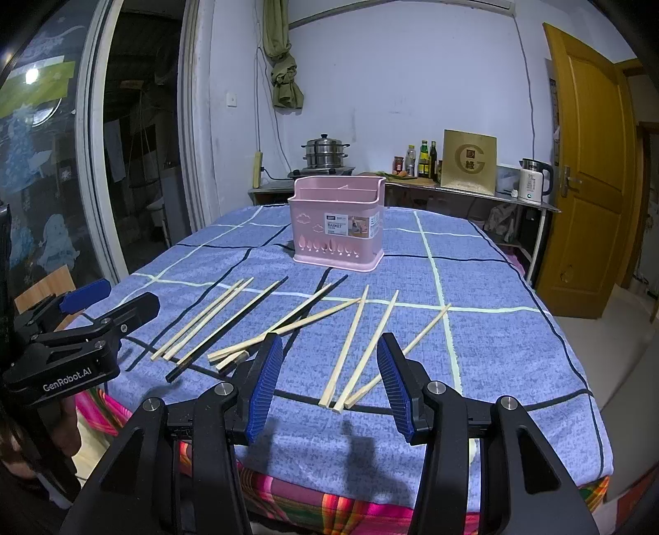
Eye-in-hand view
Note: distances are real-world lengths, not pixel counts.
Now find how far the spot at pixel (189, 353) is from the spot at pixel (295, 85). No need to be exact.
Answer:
1.94 meters
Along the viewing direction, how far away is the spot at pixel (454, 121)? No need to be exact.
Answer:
1.29 meters
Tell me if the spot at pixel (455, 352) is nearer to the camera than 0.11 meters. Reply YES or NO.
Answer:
NO
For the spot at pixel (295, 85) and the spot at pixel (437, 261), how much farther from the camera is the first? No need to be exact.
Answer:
1.06 meters
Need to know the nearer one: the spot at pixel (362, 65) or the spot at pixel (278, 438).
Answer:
the spot at pixel (278, 438)
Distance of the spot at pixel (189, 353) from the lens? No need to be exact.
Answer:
0.24 meters
